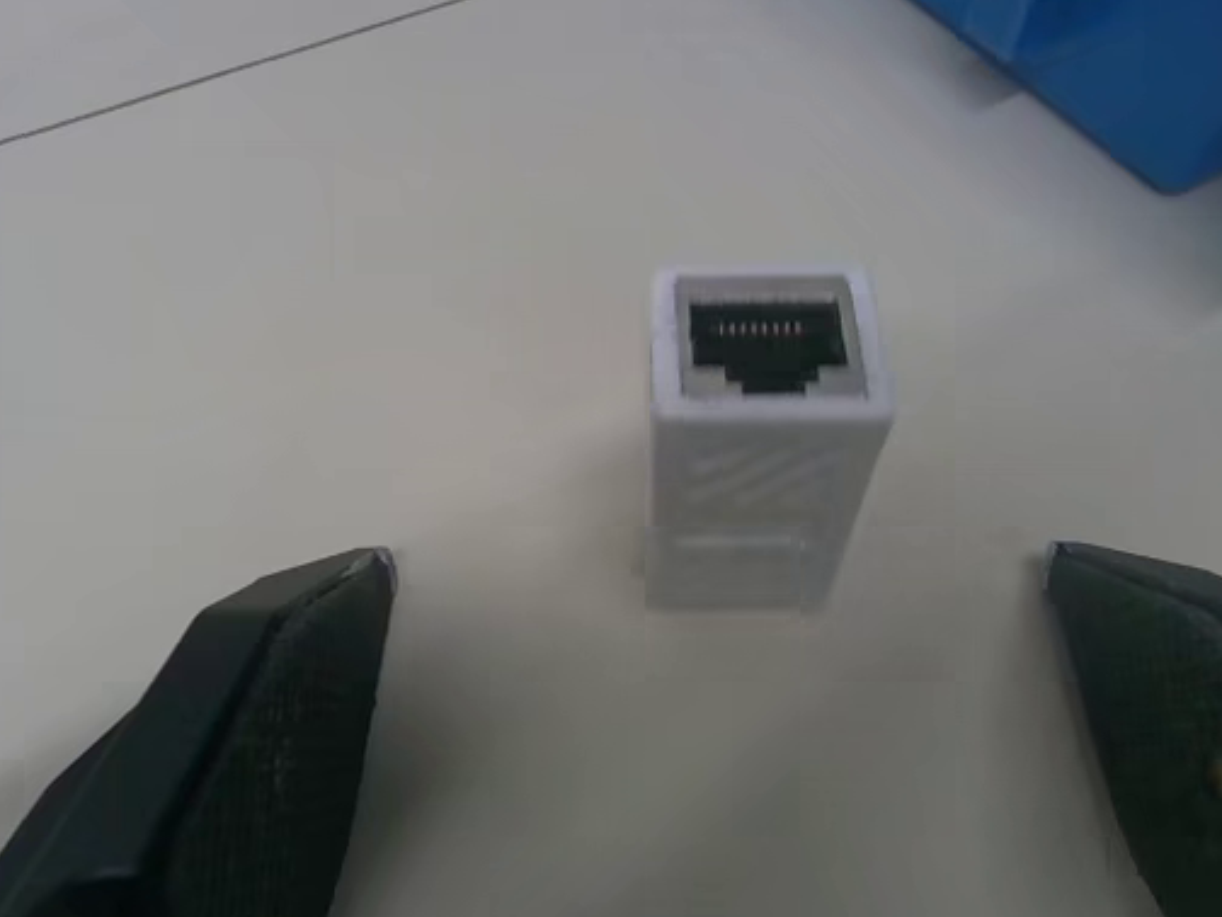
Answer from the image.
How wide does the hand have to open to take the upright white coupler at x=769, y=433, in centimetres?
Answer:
2.0
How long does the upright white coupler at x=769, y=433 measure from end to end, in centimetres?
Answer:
3.5
